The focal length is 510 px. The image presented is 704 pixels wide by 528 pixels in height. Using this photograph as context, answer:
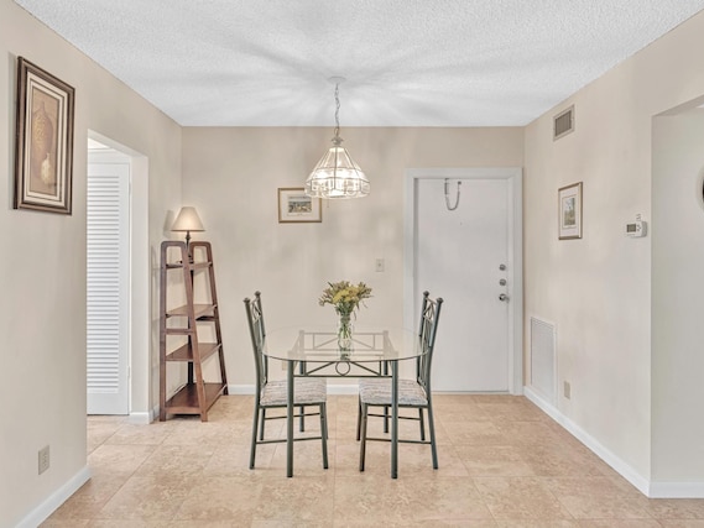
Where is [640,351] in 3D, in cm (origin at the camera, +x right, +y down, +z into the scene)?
(152, 47, 272)

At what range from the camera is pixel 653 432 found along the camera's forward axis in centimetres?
264

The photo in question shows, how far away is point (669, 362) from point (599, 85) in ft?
5.59

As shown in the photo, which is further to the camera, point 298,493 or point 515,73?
point 515,73

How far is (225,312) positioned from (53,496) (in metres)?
2.11

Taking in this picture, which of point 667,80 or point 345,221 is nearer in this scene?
point 667,80

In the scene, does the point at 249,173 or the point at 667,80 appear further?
the point at 249,173

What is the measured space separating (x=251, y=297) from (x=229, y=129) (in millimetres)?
1483

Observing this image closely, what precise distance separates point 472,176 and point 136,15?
9.79ft

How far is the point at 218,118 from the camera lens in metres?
4.09

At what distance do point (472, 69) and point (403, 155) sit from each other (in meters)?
1.45

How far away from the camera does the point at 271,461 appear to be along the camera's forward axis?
9.91 ft

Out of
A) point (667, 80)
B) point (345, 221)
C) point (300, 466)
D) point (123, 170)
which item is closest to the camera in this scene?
point (667, 80)

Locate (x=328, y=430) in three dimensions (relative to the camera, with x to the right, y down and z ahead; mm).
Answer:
(-167, 1174, 3560)

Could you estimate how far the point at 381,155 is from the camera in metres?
4.43

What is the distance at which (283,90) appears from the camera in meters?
3.40

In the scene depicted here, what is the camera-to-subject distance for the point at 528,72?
3.08 m

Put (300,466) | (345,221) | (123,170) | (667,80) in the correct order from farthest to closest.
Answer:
(345,221) > (123,170) > (300,466) > (667,80)

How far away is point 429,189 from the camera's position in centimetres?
449

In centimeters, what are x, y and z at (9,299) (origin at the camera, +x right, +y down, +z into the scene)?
(-147, 15, 214)

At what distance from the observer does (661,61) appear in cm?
256

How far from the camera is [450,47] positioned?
2.68 metres

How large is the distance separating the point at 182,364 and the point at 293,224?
1540 millimetres
